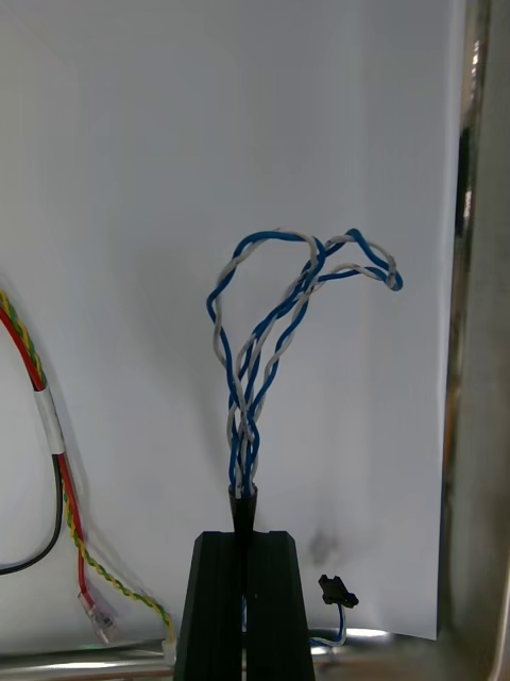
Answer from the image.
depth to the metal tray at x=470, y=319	13 centimetres
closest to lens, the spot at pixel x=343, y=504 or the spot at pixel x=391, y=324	The spot at pixel x=391, y=324
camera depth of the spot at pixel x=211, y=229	12 centimetres
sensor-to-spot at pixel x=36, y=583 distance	16 centimetres
